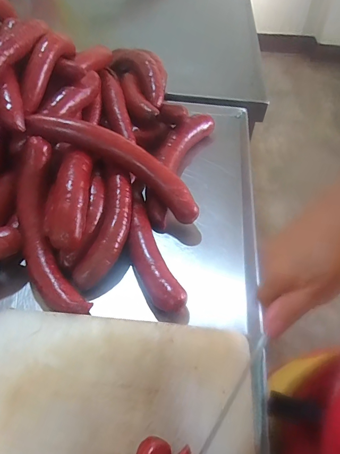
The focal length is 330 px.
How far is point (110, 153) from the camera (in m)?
0.451
